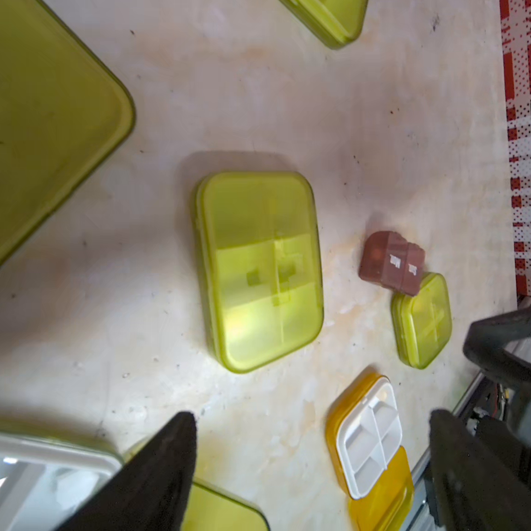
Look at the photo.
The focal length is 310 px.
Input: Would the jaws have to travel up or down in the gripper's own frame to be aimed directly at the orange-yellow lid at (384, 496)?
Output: down
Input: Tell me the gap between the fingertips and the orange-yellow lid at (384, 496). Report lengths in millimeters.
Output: about 248 millimeters
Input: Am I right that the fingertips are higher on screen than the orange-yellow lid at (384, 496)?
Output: yes
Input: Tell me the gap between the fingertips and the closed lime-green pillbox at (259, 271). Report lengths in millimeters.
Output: about 81 millimeters
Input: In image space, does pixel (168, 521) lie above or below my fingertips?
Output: below
